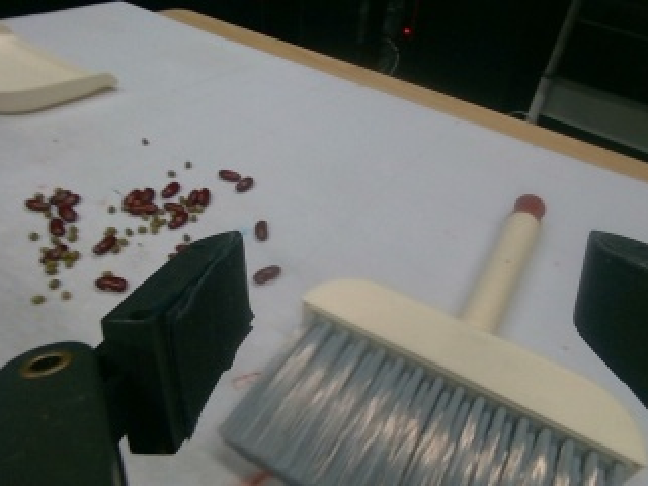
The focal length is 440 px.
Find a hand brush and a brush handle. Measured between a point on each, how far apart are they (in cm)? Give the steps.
Hand brush: pixel (401, 399), depth ≈ 18.4 cm
Brush handle: pixel (491, 296), depth ≈ 25.7 cm
Offset in the image plane ≈ 6.6 cm
Depth offset = 25.7 - 18.4 = 7.3 cm
Distance = √(offset in the image plane² + depth offset²) = √(6.6² + 7.3²) = 9.8 cm
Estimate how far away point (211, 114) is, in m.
0.40
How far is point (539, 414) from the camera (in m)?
0.18
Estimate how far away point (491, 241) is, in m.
0.31
